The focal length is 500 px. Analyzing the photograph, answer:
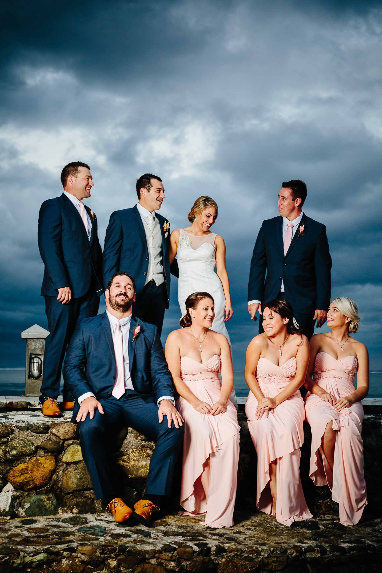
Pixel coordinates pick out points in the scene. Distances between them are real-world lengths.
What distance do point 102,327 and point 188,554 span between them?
173 cm

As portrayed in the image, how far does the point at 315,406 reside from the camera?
4062 mm

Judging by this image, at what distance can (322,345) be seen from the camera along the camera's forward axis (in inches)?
176

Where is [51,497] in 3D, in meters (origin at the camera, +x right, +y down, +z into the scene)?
(-1.05, 1.59, 3.79)

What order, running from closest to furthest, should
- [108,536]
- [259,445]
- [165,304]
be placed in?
[108,536], [259,445], [165,304]

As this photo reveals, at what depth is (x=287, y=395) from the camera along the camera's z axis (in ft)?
13.3

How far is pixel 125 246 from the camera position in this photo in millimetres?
4723

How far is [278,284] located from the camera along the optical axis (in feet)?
15.7

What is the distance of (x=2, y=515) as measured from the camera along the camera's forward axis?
372cm

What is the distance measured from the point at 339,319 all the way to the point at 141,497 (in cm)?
223

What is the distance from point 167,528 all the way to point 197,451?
552 mm

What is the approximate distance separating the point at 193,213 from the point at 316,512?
2.95 m

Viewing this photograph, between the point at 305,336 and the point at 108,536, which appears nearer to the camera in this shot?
the point at 108,536

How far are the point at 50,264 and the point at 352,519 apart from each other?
3.19m

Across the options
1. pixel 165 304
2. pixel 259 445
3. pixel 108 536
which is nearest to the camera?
pixel 108 536

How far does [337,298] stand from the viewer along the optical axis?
14.9 ft

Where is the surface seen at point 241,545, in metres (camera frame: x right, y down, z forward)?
(0.33, 1.67, 3.25)

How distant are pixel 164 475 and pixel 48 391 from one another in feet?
4.57

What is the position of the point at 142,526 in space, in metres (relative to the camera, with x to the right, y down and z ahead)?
(-0.33, 1.66, 3.47)

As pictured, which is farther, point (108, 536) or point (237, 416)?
point (237, 416)

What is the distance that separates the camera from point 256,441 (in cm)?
389

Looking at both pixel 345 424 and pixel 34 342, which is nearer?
pixel 345 424

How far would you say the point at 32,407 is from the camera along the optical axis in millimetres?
4723
